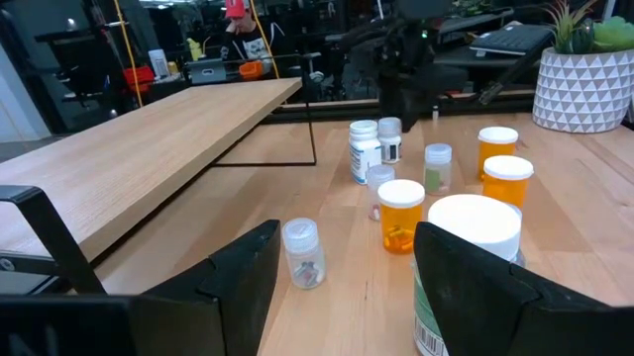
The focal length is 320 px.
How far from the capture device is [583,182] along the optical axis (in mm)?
419

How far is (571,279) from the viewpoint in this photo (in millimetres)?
283

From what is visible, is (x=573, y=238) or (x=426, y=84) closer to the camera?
(x=573, y=238)

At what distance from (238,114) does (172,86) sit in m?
1.087

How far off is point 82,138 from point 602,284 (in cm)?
51.0

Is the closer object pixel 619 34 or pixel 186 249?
pixel 186 249

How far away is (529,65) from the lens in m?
0.650

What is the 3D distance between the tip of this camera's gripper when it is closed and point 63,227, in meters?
0.134

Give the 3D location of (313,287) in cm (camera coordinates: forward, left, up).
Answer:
(31.1, 0.6, -10.3)

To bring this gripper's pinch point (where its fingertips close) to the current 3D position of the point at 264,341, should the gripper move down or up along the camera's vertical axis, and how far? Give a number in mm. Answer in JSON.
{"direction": "down", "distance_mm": 115}

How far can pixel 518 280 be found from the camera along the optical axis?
63 millimetres

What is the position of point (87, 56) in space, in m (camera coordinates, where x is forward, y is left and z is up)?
(2.454, 1.793, 0.965)

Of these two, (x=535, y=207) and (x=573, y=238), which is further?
(x=535, y=207)

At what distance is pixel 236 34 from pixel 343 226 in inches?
100.69

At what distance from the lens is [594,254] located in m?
0.305

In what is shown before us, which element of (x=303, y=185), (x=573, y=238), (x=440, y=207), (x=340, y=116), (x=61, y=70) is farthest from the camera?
(x=61, y=70)

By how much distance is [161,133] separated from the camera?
310 millimetres

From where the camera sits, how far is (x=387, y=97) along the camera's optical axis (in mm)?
445

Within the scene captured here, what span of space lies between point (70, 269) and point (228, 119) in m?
0.211

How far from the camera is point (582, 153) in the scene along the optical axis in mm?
490

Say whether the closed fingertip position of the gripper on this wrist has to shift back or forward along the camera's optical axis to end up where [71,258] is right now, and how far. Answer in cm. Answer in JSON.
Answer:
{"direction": "forward", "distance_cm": 4.2}

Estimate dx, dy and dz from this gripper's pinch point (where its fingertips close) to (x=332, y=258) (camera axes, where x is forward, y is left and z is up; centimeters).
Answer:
(23.5, -0.4, -6.4)

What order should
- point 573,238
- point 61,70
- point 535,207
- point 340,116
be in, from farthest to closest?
point 61,70 > point 340,116 > point 535,207 > point 573,238

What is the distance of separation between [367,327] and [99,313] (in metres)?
0.264

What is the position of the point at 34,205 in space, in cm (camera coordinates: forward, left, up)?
(13.6, 12.2, -1.0)

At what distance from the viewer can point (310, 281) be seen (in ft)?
1.009

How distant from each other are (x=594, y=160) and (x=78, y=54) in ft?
10.323
